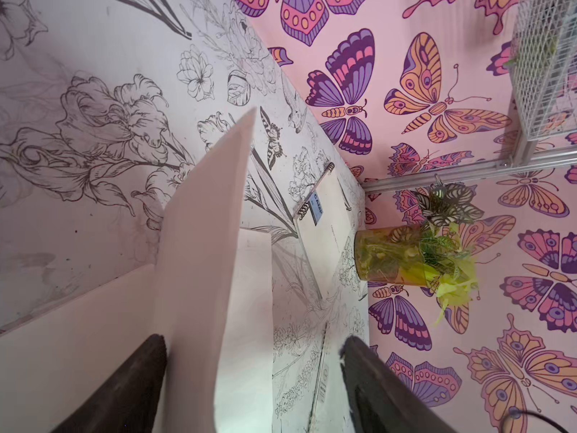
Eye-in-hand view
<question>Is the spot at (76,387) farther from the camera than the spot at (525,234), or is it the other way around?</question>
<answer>That would be the spot at (525,234).</answer>
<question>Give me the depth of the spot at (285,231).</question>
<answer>About 41.5cm.</answer>
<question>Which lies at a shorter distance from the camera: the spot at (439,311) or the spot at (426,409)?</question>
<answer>The spot at (426,409), I think.</answer>
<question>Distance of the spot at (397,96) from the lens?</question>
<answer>Somewhere near 57.3cm.</answer>
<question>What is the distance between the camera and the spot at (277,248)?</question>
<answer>About 38.7cm.</answer>
